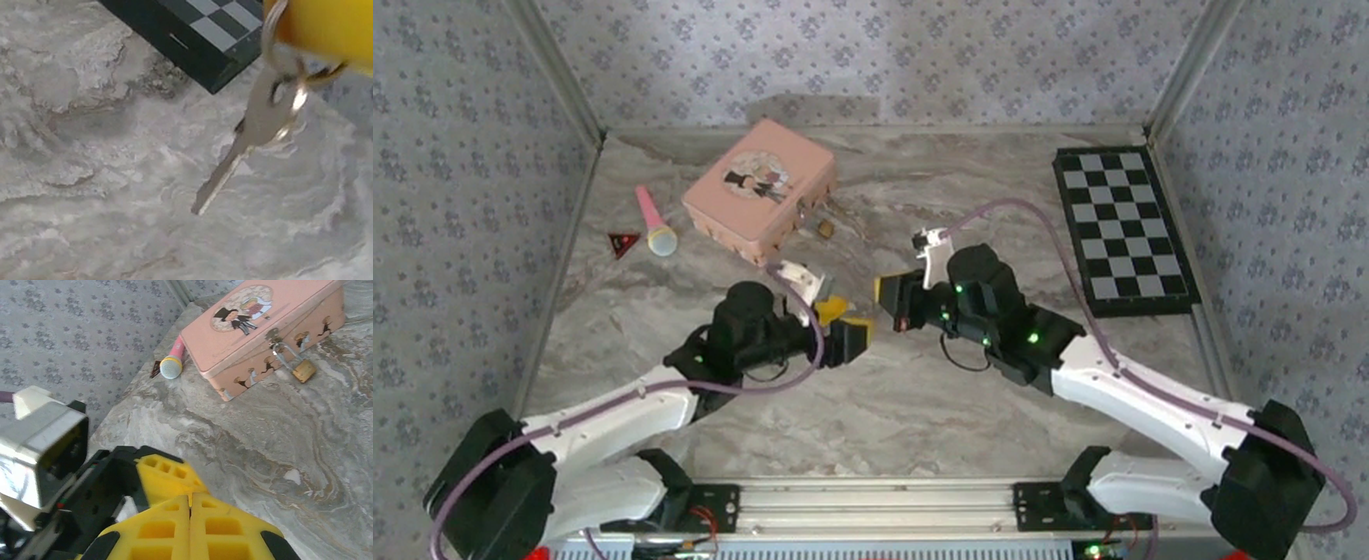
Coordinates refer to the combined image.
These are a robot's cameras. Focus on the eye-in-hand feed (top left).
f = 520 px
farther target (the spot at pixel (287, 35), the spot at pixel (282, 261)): The spot at pixel (282, 261).
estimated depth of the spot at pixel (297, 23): 7 centimeters.
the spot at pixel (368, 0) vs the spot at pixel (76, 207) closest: The spot at pixel (368, 0).
